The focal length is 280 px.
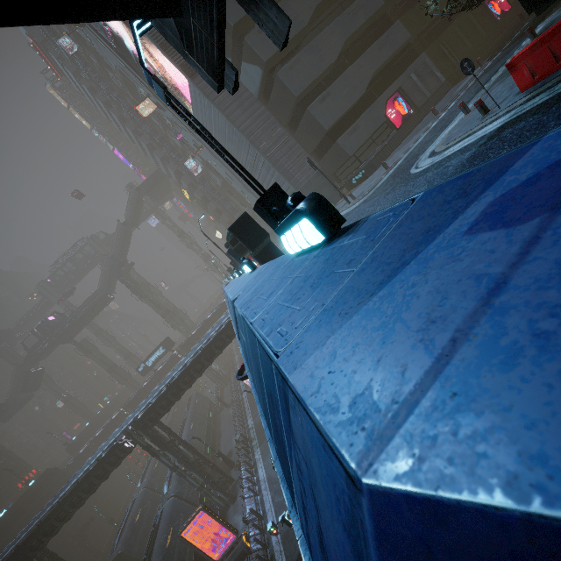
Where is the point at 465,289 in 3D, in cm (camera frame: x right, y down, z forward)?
(45, 2, 68)

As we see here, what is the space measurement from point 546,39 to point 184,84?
32750 millimetres

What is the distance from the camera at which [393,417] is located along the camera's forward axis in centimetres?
57

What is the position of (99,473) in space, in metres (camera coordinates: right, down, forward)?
(-14.77, 15.77, 22.89)

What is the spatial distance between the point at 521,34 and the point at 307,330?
24.1 metres

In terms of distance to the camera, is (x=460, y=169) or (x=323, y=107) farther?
(x=323, y=107)

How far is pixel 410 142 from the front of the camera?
17.5 m

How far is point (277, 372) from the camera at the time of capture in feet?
4.38

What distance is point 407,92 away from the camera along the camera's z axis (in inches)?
830

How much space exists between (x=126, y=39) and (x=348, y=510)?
149 ft

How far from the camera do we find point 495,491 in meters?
0.36

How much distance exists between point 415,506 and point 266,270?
4918mm

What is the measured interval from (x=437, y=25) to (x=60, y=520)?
51244 mm

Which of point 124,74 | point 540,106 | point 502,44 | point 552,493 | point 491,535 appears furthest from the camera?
point 124,74

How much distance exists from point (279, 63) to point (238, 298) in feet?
72.8

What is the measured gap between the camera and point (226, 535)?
23.1 m

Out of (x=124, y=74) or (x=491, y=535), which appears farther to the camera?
(x=124, y=74)

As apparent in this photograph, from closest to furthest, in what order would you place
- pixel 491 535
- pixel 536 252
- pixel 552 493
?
pixel 552 493 → pixel 491 535 → pixel 536 252

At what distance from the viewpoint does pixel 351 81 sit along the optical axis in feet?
66.3

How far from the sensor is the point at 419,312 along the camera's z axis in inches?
29.7

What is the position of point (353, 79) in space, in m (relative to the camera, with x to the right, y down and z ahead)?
(5.28, -14.51, 20.23)

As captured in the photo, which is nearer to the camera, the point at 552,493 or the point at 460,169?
the point at 552,493

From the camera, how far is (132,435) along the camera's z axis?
23.8 m
